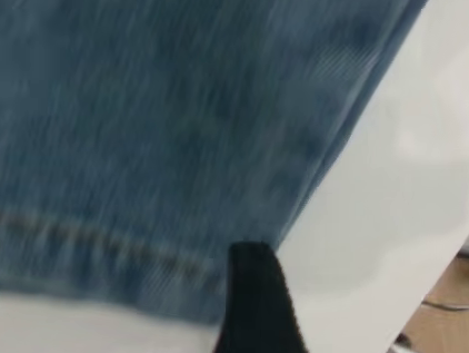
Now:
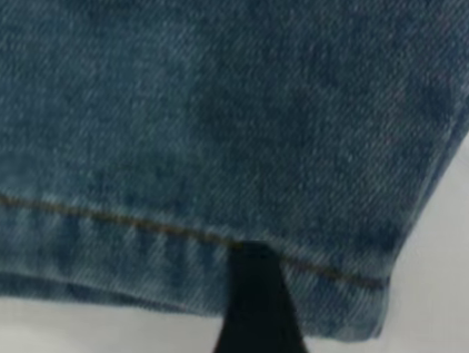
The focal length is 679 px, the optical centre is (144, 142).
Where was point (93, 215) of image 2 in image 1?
[9, 219]
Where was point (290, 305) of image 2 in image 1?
on the gripper
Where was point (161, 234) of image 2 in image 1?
[72, 238]
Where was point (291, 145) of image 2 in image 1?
[192, 162]
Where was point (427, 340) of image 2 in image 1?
hidden
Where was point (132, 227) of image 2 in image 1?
[45, 231]
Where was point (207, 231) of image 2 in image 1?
[113, 236]
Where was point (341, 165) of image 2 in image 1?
[233, 182]
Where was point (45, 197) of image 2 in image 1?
out of view
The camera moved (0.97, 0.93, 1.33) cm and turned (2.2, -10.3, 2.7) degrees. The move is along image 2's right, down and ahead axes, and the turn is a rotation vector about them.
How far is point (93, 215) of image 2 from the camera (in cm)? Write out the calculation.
Match in image 1: (9, 219)
Lens distortion: small
With the camera's turn undone = (9, 219) rotated by (-2.2, 10.3, -2.7) degrees = (137, 247)
Parallax in x = 137 − 93 = 44 px
Pixels from centre = 137 − 144 = -7 px
Depth = (focal length × move right − pixels from centre × move ahead) / parallax = (679 × 0.97 − (-7) × 1.33) / 44 = (658.63 − (-9.31)) / 44 = 667.94 / 44 = 15.2 cm
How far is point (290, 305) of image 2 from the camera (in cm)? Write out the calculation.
Match in image 1: it moves with the camera, so can't triangulate
Estimated depth ≈ 10.0 cm
